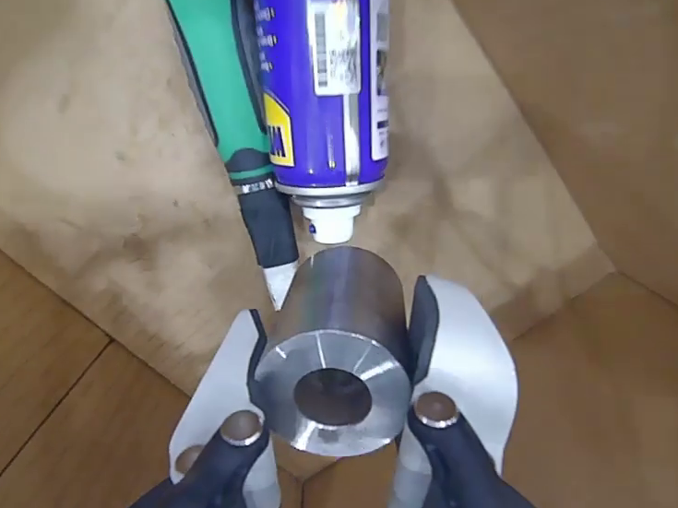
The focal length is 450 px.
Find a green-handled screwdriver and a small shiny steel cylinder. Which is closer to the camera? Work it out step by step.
Green-handled screwdriver: pixel (216, 76), depth ~ 15.9 cm
Small shiny steel cylinder: pixel (336, 372), depth ~ 10.4 cm
Comparison: 10.4 < 15.9
Answer: small shiny steel cylinder
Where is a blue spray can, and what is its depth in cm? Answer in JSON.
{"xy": [325, 58], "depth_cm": 14.2}
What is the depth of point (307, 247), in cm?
21.8
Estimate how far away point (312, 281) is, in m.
0.12
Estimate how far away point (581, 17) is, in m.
0.11
